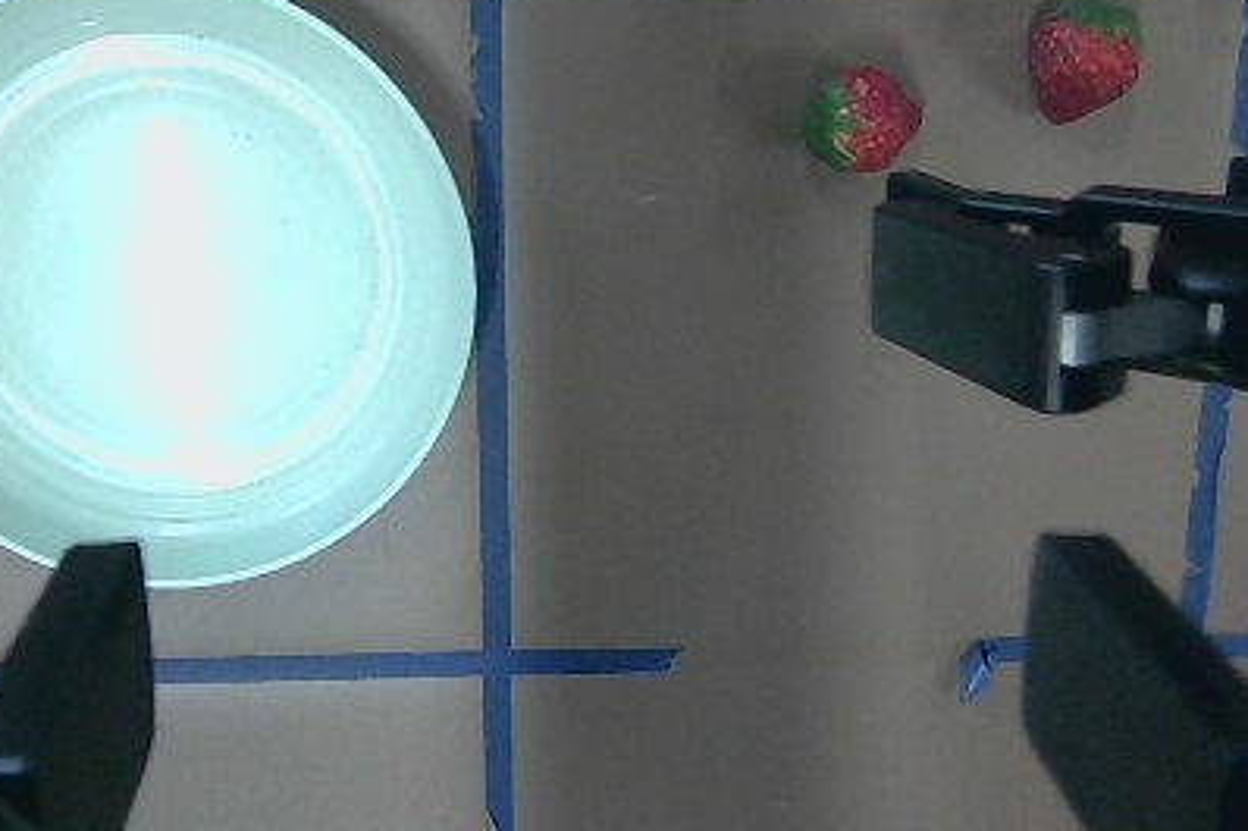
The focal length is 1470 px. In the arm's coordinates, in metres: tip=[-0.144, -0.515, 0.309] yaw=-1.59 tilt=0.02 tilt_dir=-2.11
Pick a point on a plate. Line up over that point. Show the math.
Plate: at (152, 258)
Where the gripper would land: (521, 137)
Gap right in the image ≈ -0.117 m
Gap up in the image ≈ -0.035 m
Image right, in the arm's axes = (cos(yaw), sin(yaw)) = (cos(-1.59), sin(-1.59)) = (-0.019, -1.000)
Image up, in the arm's axes = (-sin(yaw), cos(yaw)) = (1.000, -0.019)
Move = gap right × image right + gap up × image up = -0.117 × (-0.019, -1.000) + (-0.035) × (1.000, -0.019) = (-0.033, 0.118) m
Goal = tip + move = (-0.144, -0.515) + (-0.033, 0.118) = (-0.177, -0.397) m
Distance to move = √((-0.033)² + 0.118²) = 0.123 m
Lined up to begin with (within 0.02 m)? 0.123 ≥ 0.02, so no
